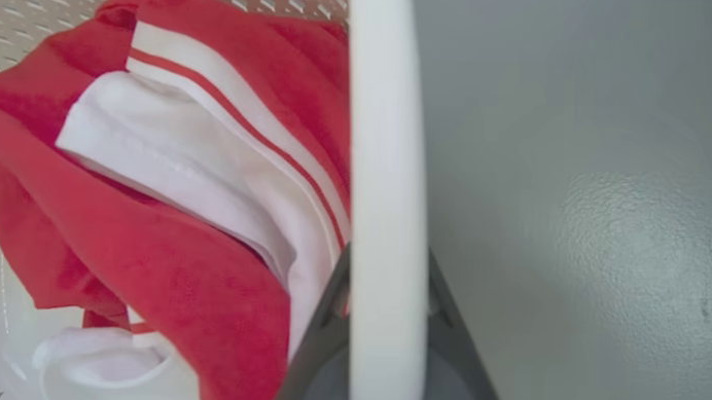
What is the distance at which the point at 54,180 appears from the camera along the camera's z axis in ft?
0.494

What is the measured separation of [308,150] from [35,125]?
0.095 meters

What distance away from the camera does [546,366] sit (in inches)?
8.26

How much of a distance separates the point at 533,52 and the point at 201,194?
0.150 metres

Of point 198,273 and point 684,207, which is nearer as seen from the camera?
point 198,273

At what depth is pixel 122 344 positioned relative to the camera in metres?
0.157

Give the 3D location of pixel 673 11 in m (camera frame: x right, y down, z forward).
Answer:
(0.127, -0.076, 0.198)

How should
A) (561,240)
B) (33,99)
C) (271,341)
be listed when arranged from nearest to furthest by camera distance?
(271,341) < (33,99) < (561,240)

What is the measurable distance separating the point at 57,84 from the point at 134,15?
1.41 inches

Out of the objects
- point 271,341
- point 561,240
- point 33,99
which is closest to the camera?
point 271,341

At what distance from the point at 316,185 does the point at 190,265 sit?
40 mm

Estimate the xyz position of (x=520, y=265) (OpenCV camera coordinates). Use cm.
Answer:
(7.0, 2.8, 21.2)

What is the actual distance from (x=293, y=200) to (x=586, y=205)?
0.130m

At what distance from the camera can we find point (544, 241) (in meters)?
0.210

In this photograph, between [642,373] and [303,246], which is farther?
[642,373]

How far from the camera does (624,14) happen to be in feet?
0.666

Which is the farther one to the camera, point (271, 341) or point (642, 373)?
point (642, 373)

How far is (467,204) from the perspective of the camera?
21.7 centimetres

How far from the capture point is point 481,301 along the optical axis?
0.216m

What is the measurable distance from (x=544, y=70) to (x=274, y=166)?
0.130 metres

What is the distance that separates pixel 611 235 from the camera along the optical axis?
0.203 m

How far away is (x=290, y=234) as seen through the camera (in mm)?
142

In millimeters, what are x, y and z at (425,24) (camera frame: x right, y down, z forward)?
(31, -78, 225)
